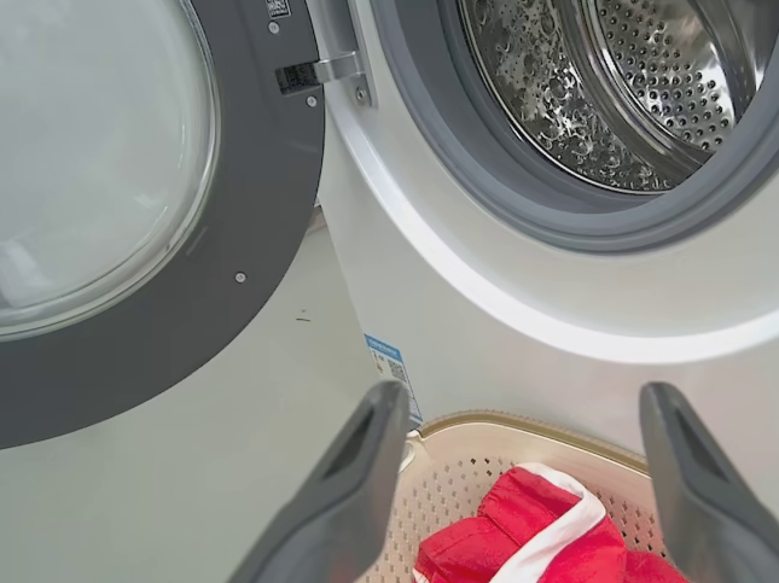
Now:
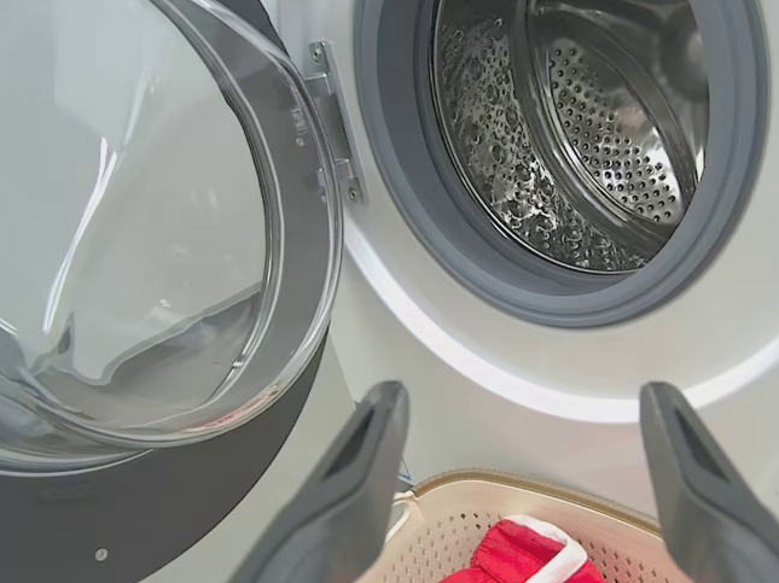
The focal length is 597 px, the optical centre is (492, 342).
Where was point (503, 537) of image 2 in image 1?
[514, 486]
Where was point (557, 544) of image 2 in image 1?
[572, 497]
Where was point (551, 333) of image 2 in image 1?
[576, 260]
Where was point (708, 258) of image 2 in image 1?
[772, 164]
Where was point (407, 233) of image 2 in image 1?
[418, 141]
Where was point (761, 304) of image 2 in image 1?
out of view
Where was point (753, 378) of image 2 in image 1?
out of view
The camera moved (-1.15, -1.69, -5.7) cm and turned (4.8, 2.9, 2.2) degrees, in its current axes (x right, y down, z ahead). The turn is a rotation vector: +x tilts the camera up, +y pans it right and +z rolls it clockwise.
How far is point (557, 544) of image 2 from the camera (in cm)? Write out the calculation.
In image 1: (572, 497)
Lens distortion: small
Corrected for the turn = (572, 497) rotated by (-4.8, -2.9, -2.2) degrees = (550, 548)
Shift in x = 550 - 557 = -7 px, too small to triangulate
Depth by eye: about 47.1 cm
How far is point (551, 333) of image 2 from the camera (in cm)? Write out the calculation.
In image 1: (576, 260)
Lens distortion: small
Corrected for the turn = (576, 260) rotated by (-4.8, -2.9, -2.2) degrees = (543, 308)
Shift in y = 308 - 333 = -25 px
Pixels from centre = 308 - 342 = -34 px
Depth = (focal length * move down - pixels from centre * move ahead) / shift = (597 * (-1.69) - (-34) * (-5.7)) / (-25) = (-1008.93 - 193.8) / (-25) = -1202.73 / (-25) = 48.1 cm
